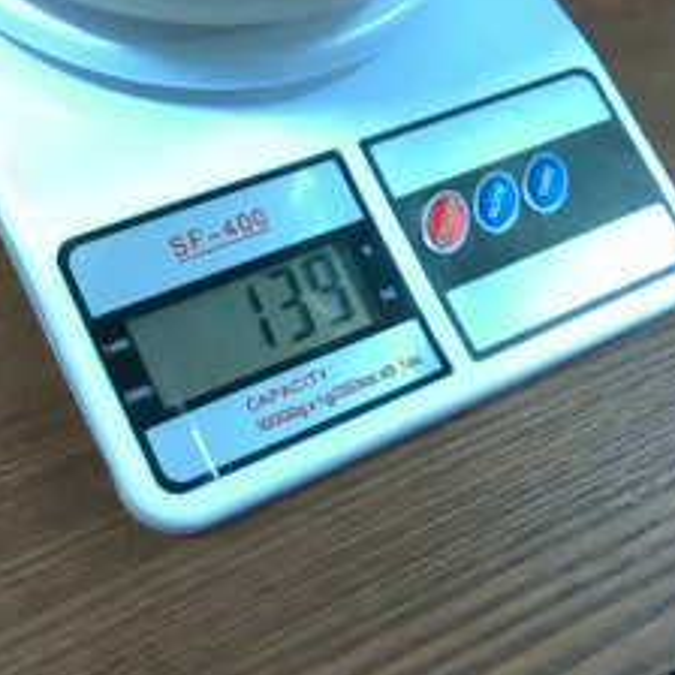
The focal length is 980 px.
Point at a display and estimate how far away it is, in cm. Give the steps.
Pixel: (290, 308)
Edges: (149, 366), (361, 280)
Size in pixels = √((361 - 149)² + (366 - 280)²) = 229 px
True size ≈ 4.9 cm
Depth = focal length × true size / size in pixels = 980 × 4.9 / 229 = 21.0 cm
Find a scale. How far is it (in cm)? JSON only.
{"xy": [326, 251], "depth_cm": 20.8}
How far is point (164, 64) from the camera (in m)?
0.202
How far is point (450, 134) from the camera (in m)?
0.224
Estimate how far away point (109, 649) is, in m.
0.188
